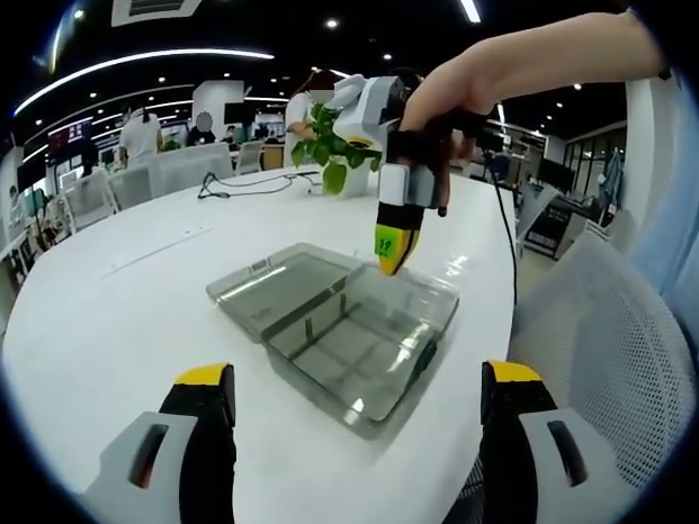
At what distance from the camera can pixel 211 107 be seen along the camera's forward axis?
3.604 metres

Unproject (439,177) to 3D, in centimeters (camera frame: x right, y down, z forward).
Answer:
(7.6, -7.2, 18.2)

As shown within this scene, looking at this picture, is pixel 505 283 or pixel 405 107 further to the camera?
pixel 505 283

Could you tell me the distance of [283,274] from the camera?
283 millimetres

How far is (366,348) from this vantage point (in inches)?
8.77

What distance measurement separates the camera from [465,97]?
0.466ft

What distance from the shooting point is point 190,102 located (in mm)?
3602

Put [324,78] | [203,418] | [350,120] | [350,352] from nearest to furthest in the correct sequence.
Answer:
[203,418], [350,120], [350,352], [324,78]

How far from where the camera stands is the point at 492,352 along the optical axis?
0.703 feet

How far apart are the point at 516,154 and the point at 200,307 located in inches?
217.06

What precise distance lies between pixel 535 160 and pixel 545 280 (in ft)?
17.135

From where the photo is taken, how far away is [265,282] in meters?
0.266

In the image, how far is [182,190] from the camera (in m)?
0.816

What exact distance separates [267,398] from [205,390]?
4.43 inches

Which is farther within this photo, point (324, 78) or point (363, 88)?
point (324, 78)

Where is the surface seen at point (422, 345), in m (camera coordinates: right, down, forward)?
(0.075, 0.087, 0.226)

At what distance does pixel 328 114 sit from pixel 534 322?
0.715 metres

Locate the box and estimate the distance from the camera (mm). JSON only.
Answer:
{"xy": [350, 332], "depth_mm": 241}
